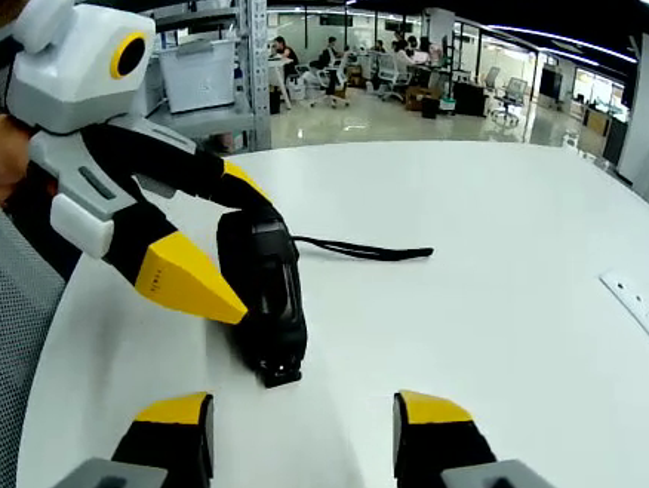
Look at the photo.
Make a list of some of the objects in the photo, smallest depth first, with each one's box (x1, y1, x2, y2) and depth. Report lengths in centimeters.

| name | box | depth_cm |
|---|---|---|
| gray plastic storage bin | [159, 39, 236, 113] | 94.0 |
| gray plastic storage bin | [130, 55, 166, 117] | 103.0 |
| office chair | [496, 77, 527, 125] | 409.4 |
| office chair | [305, 52, 350, 108] | 413.0 |
| office chair | [376, 53, 409, 102] | 433.8 |

